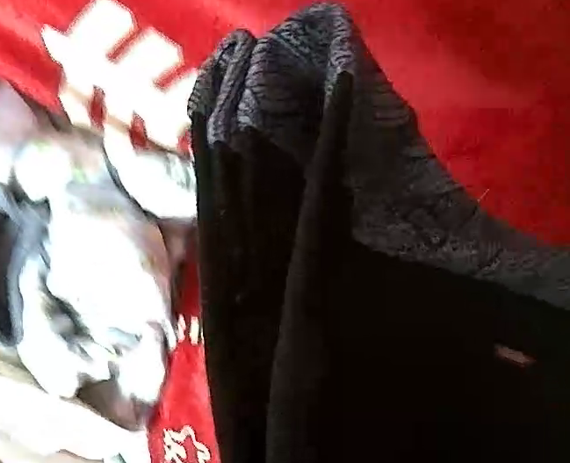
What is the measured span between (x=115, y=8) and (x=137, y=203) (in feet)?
0.871

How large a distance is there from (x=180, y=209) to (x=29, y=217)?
183 mm

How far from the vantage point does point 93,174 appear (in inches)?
23.68

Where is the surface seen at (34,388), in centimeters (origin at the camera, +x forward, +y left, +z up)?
(64.2, 33.4, -19.5)

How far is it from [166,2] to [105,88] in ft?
0.577

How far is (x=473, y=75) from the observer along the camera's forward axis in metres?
0.269

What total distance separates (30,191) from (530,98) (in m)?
0.545

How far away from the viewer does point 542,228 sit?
29.3 centimetres

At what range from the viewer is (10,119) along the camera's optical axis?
58.2cm

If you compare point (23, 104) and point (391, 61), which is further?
point (23, 104)

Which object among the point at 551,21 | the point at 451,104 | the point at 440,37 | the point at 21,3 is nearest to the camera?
the point at 551,21

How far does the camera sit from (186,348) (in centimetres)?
64.2

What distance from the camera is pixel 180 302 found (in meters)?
0.664

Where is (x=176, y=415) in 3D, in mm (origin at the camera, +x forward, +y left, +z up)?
(643, 138, -228)

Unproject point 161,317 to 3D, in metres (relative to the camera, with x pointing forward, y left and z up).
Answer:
(0.640, 0.150, -0.102)

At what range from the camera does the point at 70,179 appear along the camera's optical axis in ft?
1.955

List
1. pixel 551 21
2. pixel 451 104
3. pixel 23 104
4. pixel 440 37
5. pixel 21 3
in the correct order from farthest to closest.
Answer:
pixel 23 104 → pixel 21 3 → pixel 451 104 → pixel 440 37 → pixel 551 21

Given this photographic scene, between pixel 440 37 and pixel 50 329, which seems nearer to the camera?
pixel 440 37

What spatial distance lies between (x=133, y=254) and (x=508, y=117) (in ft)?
1.427

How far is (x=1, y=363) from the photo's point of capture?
2.060ft

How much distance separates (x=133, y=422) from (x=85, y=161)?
37.1cm

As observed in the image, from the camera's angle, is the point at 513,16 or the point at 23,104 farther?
the point at 23,104

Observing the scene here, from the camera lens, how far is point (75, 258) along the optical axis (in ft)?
1.934
